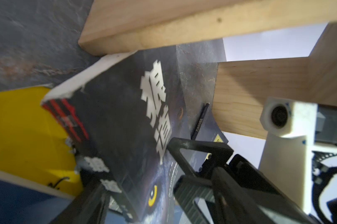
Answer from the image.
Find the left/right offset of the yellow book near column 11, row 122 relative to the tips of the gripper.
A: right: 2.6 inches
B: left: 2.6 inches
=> B
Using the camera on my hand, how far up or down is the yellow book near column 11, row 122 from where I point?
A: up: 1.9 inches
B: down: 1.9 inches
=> A
